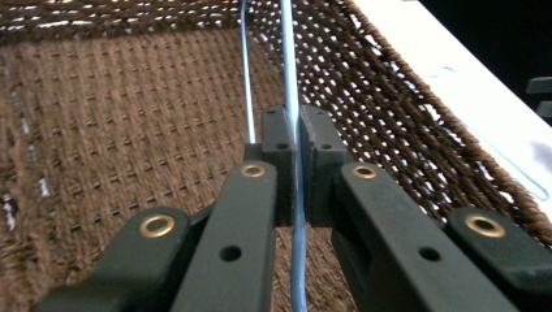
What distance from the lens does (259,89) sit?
30.4 cm

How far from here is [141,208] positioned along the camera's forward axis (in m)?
0.198

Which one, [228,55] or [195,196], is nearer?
[195,196]

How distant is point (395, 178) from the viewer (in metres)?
0.244

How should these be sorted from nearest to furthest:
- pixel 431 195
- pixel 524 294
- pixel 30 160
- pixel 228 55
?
pixel 524 294, pixel 30 160, pixel 431 195, pixel 228 55

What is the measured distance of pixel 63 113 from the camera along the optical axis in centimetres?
21.2

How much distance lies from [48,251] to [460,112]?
0.544 m

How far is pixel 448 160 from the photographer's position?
203mm

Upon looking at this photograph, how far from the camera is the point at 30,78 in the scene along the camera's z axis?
21.6 cm

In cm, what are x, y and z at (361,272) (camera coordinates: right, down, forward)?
(2.2, 3.0, 7.1)

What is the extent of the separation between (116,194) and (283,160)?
15.9 centimetres

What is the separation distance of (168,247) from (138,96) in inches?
8.78

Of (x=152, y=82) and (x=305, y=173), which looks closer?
(x=305, y=173)

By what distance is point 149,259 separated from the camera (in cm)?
5.3

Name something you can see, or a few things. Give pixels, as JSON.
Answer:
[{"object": "wire", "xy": [287, 59]}]

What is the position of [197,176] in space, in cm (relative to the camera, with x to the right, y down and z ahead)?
(-6.2, 1.7, 22.6)

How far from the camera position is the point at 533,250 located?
55 mm

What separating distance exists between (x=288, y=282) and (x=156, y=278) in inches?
7.06
